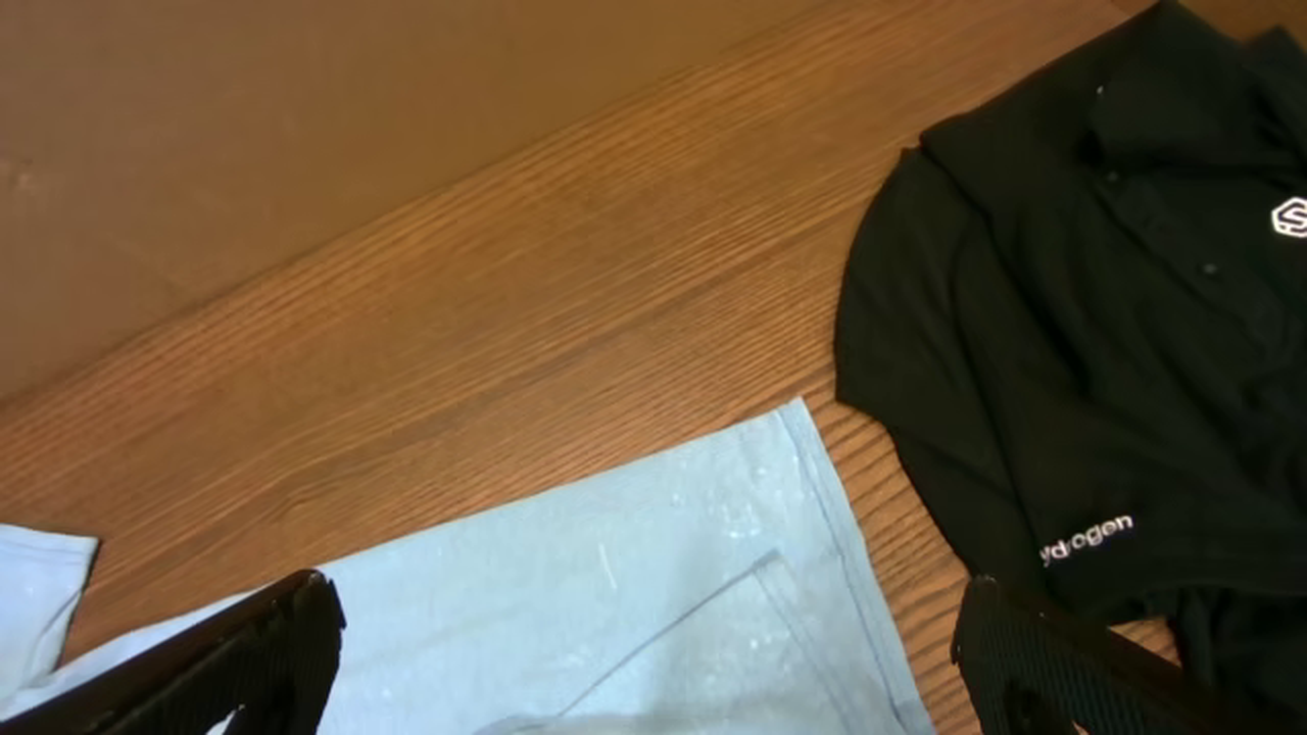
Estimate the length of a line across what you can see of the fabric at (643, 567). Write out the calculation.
Real size ~ 29.2 cm
Opposite edges: (321, 567), (870, 567)
Size in pixels = 870 - 321 = 549 px
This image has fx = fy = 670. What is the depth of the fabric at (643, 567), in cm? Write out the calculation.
Distance from the camera = focal length * real size / size in pixels = 670 * 29.2 / 549 = 35.6 cm
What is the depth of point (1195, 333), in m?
0.355
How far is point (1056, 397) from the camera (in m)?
0.337
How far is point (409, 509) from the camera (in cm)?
37.1
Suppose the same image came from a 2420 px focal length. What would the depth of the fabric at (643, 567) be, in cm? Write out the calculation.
Distance from the camera = focal length * real size / size in pixels = 2420 * 29.2 / 549 = 128.7 cm
